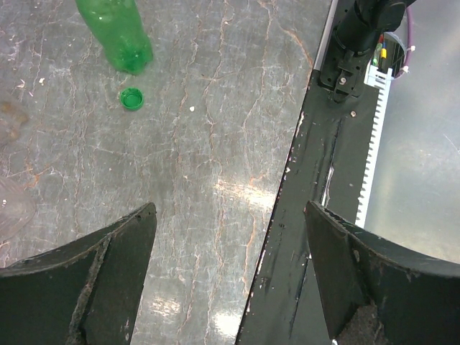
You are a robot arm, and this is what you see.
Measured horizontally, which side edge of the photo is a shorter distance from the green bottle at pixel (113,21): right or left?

Left

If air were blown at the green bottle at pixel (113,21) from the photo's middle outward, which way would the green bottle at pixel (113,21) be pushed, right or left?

Left

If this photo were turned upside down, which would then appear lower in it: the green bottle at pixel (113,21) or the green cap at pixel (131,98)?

The green bottle

